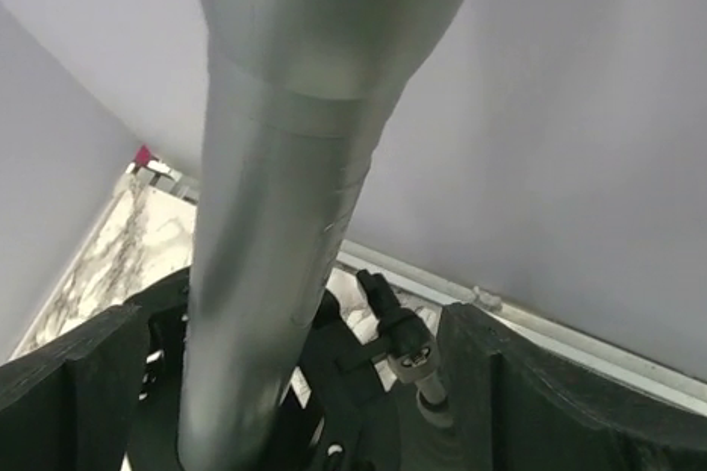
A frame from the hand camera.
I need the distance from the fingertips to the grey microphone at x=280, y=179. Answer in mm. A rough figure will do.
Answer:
About 52 millimetres from the grey microphone at x=280, y=179.
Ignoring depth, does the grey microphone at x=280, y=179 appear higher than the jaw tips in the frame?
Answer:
Yes.
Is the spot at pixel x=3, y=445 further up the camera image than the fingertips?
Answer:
No.
